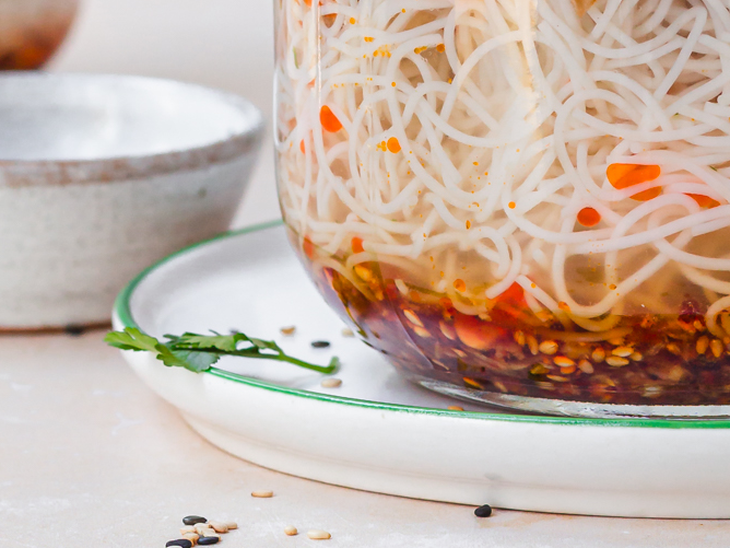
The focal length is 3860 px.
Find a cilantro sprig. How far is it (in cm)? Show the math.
Pixel: (210, 349)
Edges: (105, 338), (338, 362)
Apparent size = √((338 − 105)² + (362 − 338)²) = 234 px
Physical size ≈ 3.1 cm
Distance from the camera = focal length × physical size ÷ apparent size = 3860 × 3.1 ÷ 234 = 51.1 cm
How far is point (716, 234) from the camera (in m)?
0.48
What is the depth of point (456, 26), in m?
0.48
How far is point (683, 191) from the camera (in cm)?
47.6
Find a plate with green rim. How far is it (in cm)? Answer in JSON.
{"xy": [689, 454], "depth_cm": 47.4}
